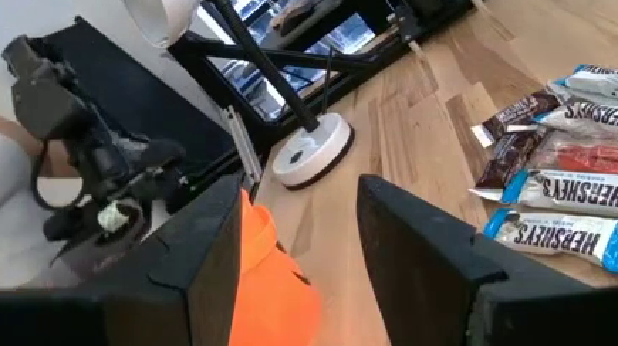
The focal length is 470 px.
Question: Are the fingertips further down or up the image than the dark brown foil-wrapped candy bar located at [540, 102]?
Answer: down

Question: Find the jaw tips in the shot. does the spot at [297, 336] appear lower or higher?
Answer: lower

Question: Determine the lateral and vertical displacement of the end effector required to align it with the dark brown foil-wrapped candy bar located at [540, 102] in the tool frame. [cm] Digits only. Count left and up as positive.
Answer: (-21.7, -6.6)

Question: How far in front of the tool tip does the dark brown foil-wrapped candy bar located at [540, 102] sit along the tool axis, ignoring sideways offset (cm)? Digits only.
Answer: 26.4

